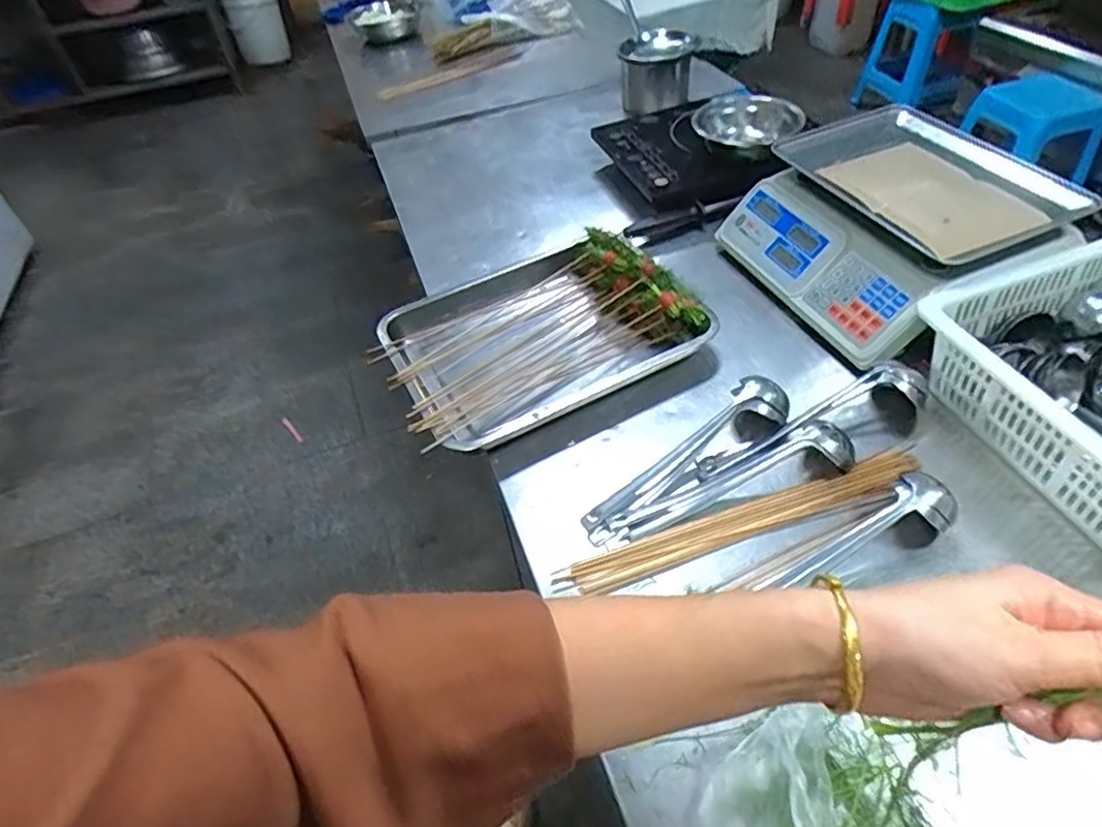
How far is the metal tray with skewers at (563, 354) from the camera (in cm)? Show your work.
Endpoints: (407, 428), (695, 296)
Actual span ≈ 42.4 cm
Span in the image = √((695 - 407)² + (428 - 296)²) = 317 px
Focal length ≈ 640 px
Distance from the camera = focal length · actual span / span in the image = 640 · 42.4 / 317 = 85.6 cm
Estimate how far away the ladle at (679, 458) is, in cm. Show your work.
Endpoints: (580, 520), (787, 397)
Actual span ≈ 27.2 cm
Span in the image = √((787 - 580)² + (520 - 397)²) = 241 px
Distance from the camera = focal length · actual span / span in the image = 640 · 27.2 / 241 = 72.2 cm
